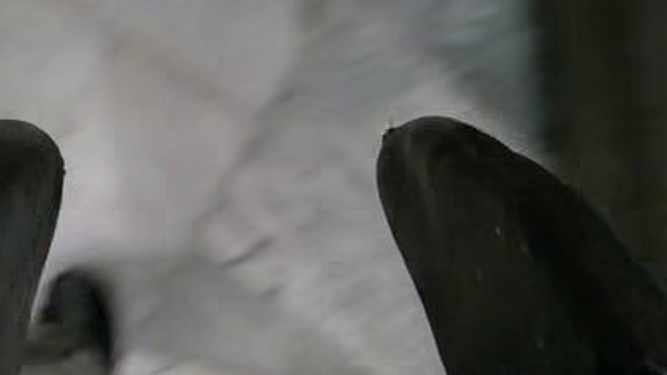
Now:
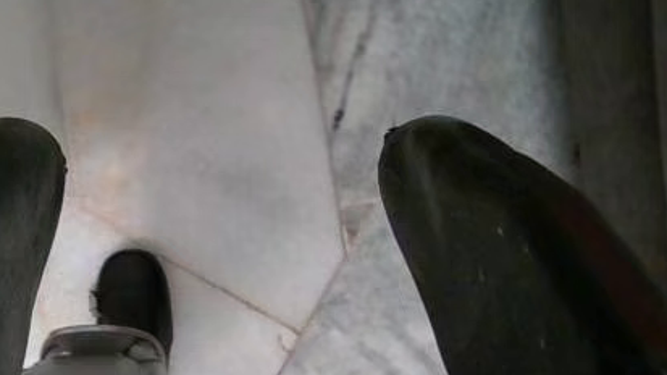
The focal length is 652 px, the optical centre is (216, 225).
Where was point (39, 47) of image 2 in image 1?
out of view
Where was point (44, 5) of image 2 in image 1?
out of view
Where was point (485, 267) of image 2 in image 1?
on the gripper
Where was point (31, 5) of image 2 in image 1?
out of view
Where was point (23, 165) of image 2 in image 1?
on the gripper
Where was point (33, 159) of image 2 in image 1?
on the gripper
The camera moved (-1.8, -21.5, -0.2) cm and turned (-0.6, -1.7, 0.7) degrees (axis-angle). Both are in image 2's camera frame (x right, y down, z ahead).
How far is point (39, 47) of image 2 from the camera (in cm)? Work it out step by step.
In image 1: out of view, so can't triangulate
Depth ≈ 61.9 cm
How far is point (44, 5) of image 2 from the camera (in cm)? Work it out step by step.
In image 1: out of view, so can't triangulate
Depth ≈ 61.9 cm
